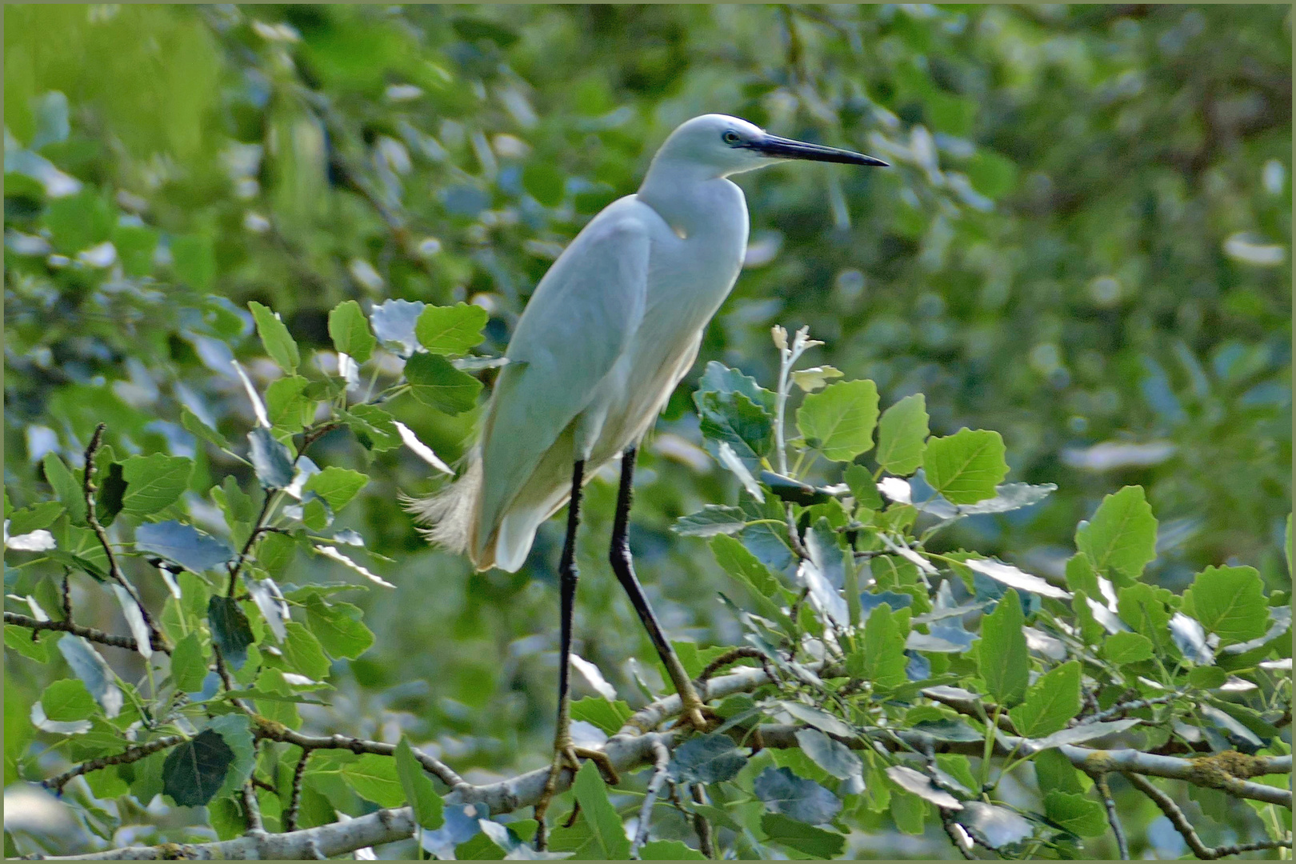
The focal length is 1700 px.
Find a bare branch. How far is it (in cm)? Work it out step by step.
Position in the image: (106, 541)
Opposite edges: (95, 426), (154, 644)
Apparent size = √((154 - 95)² + (644 - 426)²) = 226 px
Actual size ≈ 12.3 cm
Depth = focal length × actual size / apparent size = 1700 × 12.3 / 226 = 92.5 cm
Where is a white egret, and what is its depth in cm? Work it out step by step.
Position in the image: (610, 368)
Opposite edges: (538, 819), (719, 114)
Apparent size = √((719 - 538)² + (819 - 114)²) = 728 px
Actual size ≈ 50.9 cm
Depth = focal length × actual size / apparent size = 1700 × 50.9 / 728 = 118.9 cm
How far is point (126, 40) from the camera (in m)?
0.787
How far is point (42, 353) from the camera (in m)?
1.439
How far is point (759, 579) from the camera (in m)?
0.988
